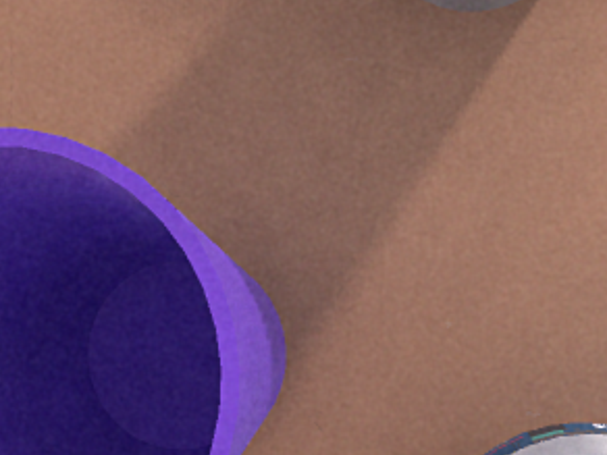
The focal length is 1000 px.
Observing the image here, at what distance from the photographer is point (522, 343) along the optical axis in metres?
0.263

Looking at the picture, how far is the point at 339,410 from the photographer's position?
10.57 inches

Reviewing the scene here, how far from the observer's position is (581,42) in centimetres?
26.8

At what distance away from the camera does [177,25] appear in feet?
0.936

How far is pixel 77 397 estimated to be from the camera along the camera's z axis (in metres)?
0.265

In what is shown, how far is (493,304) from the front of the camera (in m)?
0.265

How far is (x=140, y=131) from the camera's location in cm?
28.4
